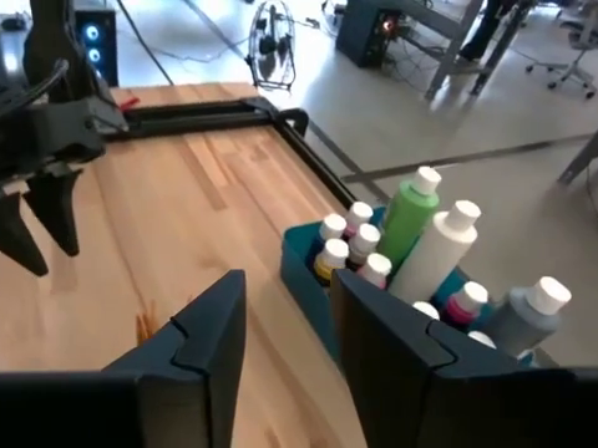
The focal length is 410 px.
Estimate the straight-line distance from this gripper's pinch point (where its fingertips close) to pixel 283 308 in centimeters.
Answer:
39.3

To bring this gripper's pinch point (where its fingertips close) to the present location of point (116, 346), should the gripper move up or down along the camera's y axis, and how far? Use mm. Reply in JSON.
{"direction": "down", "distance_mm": 109}

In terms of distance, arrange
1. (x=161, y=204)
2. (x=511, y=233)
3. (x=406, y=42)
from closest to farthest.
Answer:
(x=161, y=204) → (x=511, y=233) → (x=406, y=42)

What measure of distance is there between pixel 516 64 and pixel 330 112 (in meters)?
2.86

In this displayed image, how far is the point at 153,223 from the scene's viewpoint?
0.54m

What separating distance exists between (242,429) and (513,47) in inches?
205.91

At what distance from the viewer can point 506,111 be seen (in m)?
3.48

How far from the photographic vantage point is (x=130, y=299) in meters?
0.45

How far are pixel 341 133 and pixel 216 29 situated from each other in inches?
65.12

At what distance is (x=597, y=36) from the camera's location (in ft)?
12.73

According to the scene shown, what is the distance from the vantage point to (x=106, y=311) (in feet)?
1.40

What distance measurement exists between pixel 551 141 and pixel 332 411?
346.1 cm

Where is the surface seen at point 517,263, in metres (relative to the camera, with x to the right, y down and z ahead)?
(1.050, 0.190, 2.070)

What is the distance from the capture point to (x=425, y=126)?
9.620 ft

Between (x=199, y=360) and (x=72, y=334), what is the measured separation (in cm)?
41.4

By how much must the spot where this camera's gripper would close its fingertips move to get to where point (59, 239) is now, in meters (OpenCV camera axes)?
(-0.216, -0.004, 0.235)

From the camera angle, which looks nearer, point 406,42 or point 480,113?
point 480,113

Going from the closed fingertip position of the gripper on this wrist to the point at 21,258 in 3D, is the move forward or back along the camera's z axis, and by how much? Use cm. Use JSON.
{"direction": "forward", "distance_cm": 19.2}

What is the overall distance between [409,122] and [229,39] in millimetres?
1600

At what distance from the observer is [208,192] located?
0.61 m

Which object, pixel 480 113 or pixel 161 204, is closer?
pixel 161 204

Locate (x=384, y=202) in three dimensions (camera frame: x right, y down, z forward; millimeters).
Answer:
(435, -114, 2166)

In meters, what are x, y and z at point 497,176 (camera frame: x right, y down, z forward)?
(1.229, -0.300, 2.655)

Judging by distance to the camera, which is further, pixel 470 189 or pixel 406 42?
pixel 406 42

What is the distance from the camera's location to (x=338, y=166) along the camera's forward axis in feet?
7.59

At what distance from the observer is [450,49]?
3128 mm

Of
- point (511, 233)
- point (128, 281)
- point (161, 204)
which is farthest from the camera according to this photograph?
point (511, 233)
